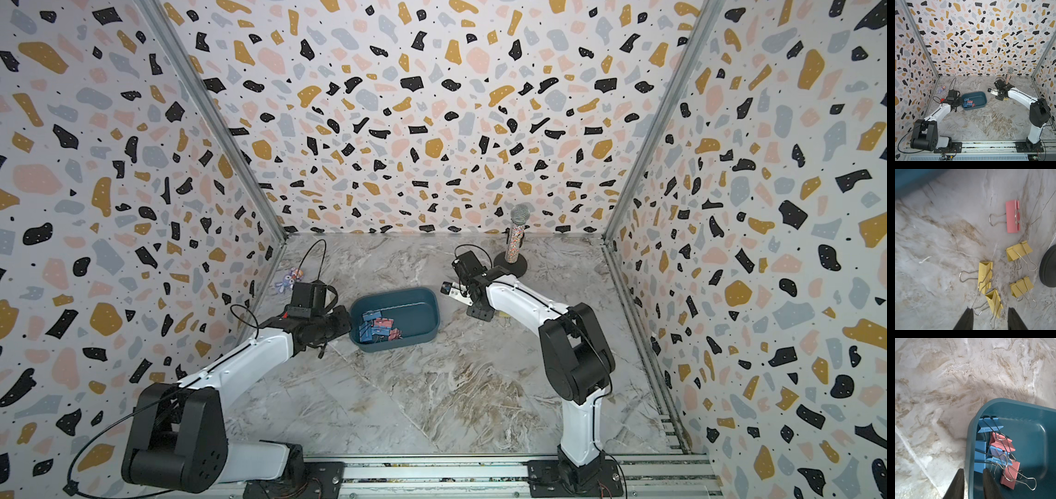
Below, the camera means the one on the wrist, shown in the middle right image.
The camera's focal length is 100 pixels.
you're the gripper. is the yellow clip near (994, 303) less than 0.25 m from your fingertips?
yes

